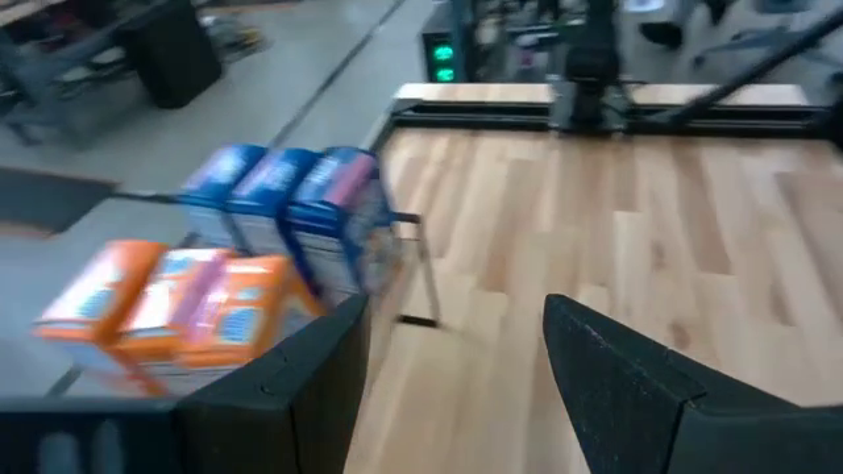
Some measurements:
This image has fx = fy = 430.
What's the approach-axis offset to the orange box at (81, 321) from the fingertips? 11 cm more.
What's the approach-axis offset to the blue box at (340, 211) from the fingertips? 18 cm more.
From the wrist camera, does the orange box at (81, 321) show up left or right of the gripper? That's left.
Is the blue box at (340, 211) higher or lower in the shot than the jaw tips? In the shot, the blue box at (340, 211) appears higher than the jaw tips.
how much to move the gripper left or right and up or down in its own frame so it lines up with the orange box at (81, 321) You'd move 20 cm to the left and 7 cm down.
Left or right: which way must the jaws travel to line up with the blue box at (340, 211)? Confirmed: left.
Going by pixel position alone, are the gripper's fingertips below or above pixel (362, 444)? The gripper's fingertips appear above pixel (362, 444) in the picture.
